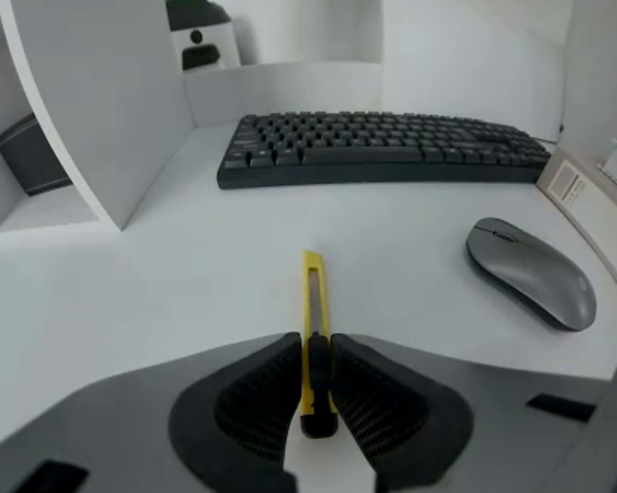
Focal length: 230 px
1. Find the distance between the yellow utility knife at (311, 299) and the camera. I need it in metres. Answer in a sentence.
Measured from the camera, the yellow utility knife at (311, 299) is 0.129 metres away.
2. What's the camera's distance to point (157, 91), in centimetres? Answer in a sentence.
Point (157, 91) appears at a camera distance of 20.4 centimetres.
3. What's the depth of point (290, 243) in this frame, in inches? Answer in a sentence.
Point (290, 243) sits 6.3 inches from the camera.
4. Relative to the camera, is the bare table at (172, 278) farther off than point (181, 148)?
no
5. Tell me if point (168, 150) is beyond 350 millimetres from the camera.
no
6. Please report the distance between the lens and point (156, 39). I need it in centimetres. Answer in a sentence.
Relative to the camera, point (156, 39) sits at a depth of 17.5 centimetres.
